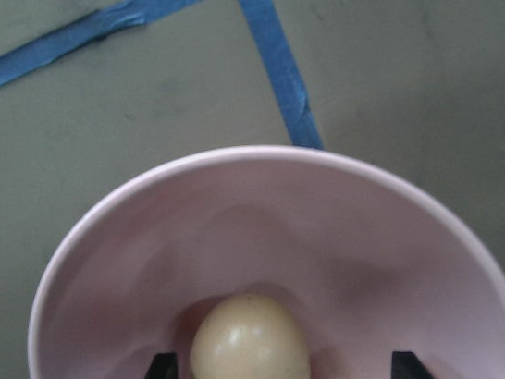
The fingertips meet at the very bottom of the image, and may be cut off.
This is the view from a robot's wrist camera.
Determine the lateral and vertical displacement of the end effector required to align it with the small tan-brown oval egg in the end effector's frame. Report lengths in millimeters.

12 millimeters to the left, then 13 millimeters up.

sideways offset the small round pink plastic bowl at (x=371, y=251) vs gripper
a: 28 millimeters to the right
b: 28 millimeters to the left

a

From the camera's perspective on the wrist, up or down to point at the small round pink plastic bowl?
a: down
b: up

b

